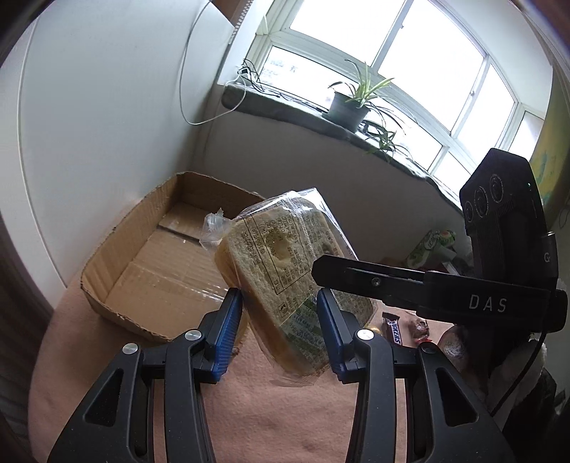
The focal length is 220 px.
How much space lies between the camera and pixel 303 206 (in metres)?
0.14

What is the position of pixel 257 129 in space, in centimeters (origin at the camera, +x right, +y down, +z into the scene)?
(-7.8, -34.7, 64.2)

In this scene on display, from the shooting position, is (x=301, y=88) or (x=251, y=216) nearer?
(x=251, y=216)

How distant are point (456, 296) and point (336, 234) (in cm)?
9.5

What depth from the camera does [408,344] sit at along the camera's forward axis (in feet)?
1.05

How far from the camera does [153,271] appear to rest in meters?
0.24

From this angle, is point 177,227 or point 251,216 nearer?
point 251,216

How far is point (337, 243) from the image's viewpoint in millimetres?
147

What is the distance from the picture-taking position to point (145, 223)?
0.26 meters

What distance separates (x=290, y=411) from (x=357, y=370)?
189 mm

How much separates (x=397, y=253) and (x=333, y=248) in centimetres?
104.9

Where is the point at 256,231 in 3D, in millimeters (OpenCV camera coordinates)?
(-13, -3, 119)

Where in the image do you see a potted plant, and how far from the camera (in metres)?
[351,103], 0.633 metres

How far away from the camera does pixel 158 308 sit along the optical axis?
0.21 meters

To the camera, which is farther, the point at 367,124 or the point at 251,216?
the point at 367,124

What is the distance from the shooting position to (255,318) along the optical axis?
0.373 ft

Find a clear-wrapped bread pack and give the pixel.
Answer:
[281,274]

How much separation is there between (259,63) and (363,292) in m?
1.45

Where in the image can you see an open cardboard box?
[143, 264]

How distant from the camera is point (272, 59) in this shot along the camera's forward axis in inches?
41.35
